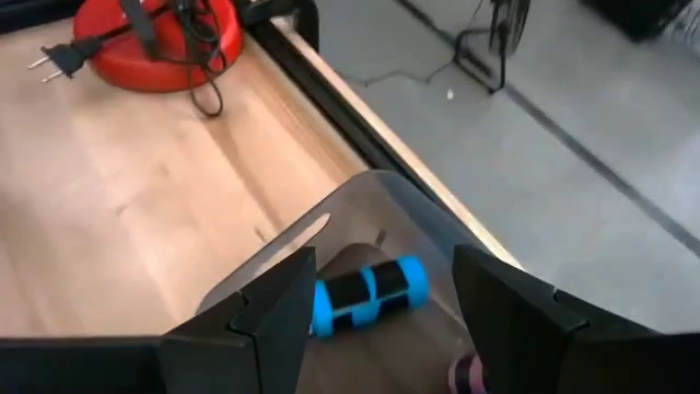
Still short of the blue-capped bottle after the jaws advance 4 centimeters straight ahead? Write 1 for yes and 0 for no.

1

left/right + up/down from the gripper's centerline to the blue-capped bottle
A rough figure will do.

left by 0 centimeters and down by 8 centimeters

